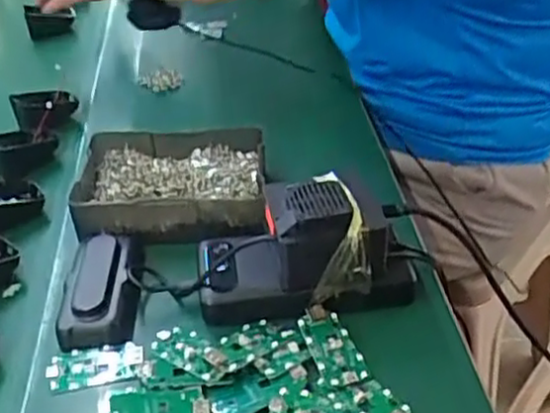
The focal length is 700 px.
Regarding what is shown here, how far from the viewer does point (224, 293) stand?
1.624 feet

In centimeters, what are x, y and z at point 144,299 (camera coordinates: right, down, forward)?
(-9.8, 7.0, 52.7)

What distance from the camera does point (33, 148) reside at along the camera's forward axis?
0.696m

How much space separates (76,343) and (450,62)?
1.673 feet

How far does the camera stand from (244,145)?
0.648m

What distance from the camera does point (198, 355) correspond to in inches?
18.48

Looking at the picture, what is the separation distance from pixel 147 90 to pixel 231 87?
104 mm

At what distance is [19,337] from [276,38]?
472 millimetres

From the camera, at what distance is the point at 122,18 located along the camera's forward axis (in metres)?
0.901

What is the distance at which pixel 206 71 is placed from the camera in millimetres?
834

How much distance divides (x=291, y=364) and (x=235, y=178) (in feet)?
0.625

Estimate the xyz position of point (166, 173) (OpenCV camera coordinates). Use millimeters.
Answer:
(-97, -29, 626)

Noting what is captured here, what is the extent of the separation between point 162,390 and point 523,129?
548 millimetres

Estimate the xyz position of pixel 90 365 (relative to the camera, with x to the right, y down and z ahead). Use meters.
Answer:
(-0.126, 0.109, 0.475)

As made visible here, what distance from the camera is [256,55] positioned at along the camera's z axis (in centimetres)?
84.9

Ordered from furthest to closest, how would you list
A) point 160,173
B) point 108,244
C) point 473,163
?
1. point 473,163
2. point 160,173
3. point 108,244

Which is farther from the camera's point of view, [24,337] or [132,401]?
[24,337]

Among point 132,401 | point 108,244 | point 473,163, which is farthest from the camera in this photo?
point 473,163

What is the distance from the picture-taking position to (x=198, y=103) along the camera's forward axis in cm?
83.1

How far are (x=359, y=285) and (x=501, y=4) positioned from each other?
1.383 ft

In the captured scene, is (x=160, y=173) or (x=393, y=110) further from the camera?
(x=393, y=110)

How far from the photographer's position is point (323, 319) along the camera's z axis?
488 mm

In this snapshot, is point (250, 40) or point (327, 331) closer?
point (327, 331)
